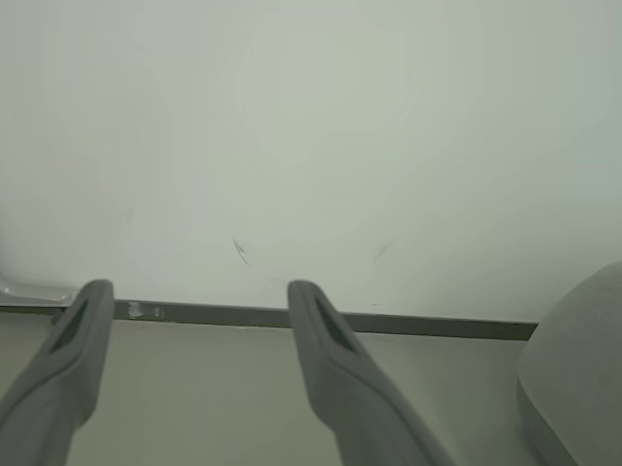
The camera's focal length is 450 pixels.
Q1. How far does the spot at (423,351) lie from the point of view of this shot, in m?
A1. 0.970 meters

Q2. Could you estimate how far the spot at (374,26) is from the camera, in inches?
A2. 27.9 inches

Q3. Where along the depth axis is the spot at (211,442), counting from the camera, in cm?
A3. 67.7 centimeters

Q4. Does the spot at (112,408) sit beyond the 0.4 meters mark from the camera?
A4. yep

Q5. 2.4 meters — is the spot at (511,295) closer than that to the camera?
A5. yep

